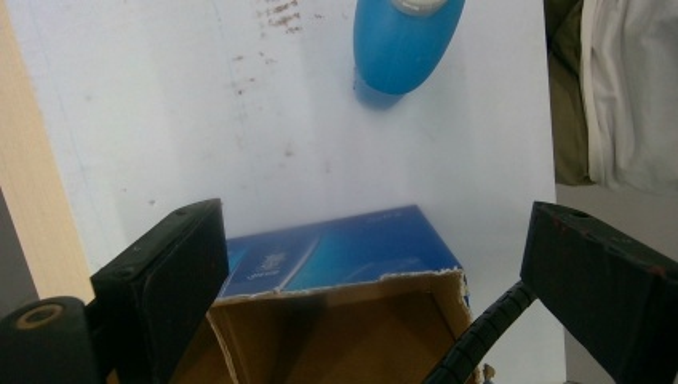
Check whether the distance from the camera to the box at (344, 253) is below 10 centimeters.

No

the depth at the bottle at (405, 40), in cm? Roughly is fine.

17 centimeters

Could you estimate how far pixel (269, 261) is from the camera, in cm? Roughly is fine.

26 centimeters

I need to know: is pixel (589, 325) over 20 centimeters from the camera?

No

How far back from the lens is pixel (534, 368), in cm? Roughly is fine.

38 centimeters

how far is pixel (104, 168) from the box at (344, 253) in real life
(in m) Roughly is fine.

0.28 meters

